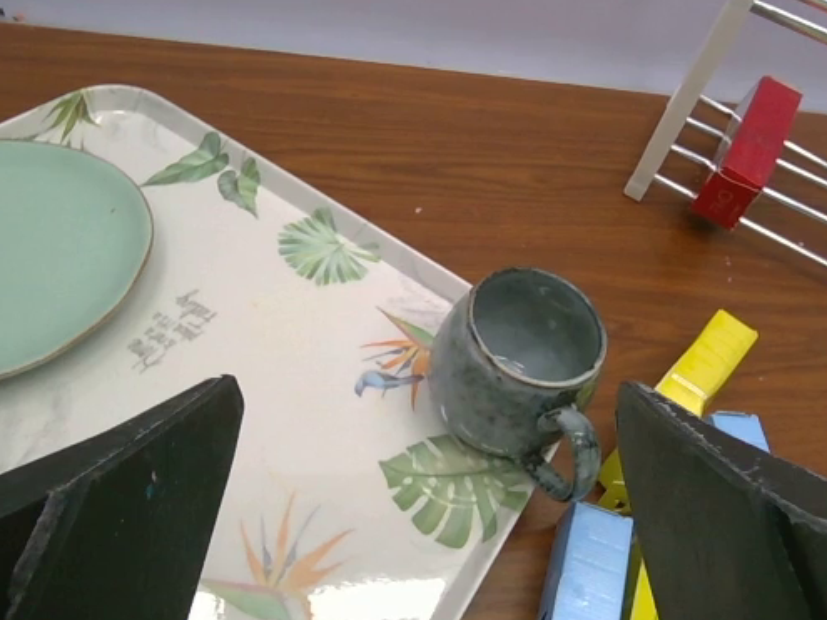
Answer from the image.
(1) Is it false that the pale green plate at (34, 229) sits left of the photo's centre? Answer in JSON.
Solution: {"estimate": "no"}
(2) After mirroring the image top-to-bottom, is the pale green plate at (34, 229) on the right or left side? Answer in JSON.
Solution: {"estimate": "left"}
